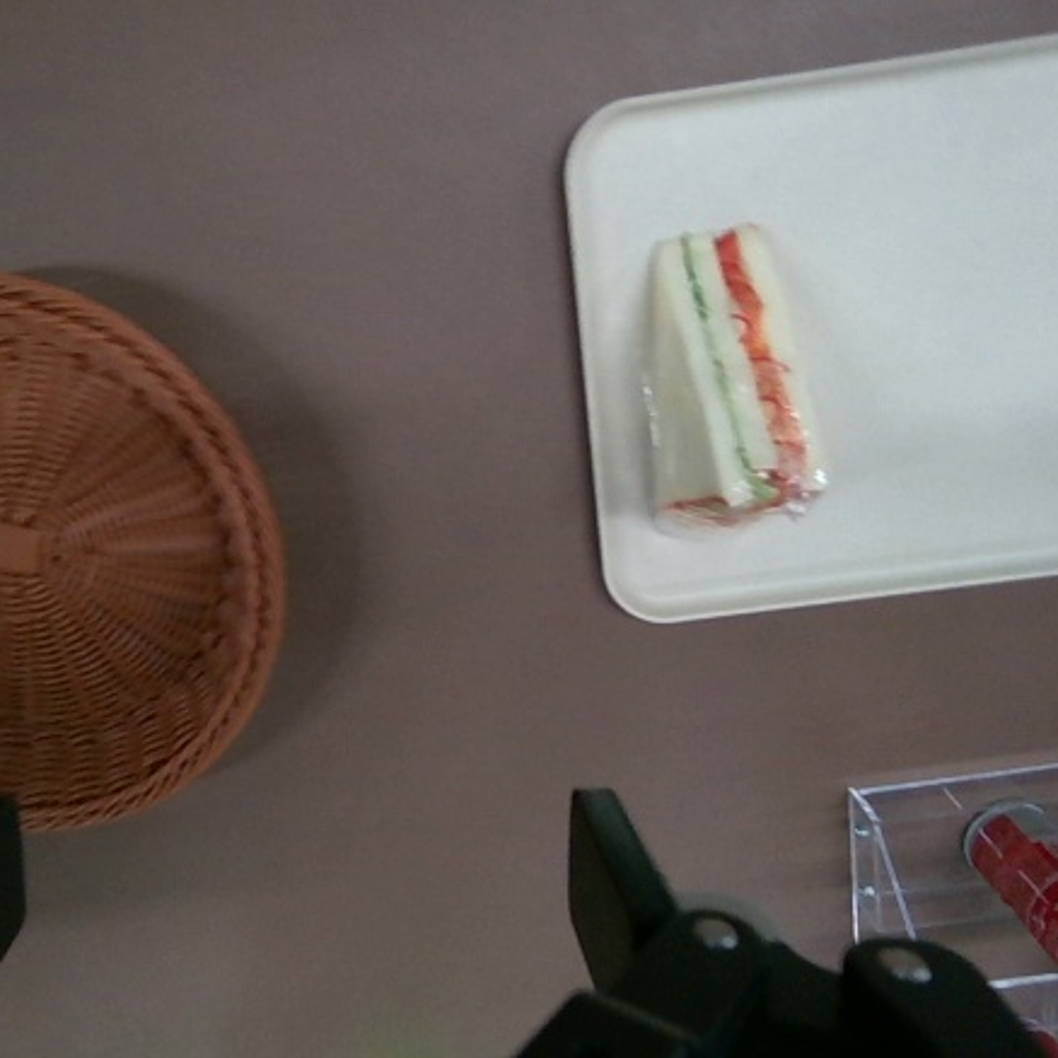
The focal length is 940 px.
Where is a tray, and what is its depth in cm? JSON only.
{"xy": [969, 211], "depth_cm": 45.3}
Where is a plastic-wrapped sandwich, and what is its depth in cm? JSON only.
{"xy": [733, 428], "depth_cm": 40.0}
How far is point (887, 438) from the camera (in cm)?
48.5
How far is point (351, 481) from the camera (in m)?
0.500
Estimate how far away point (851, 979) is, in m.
0.100
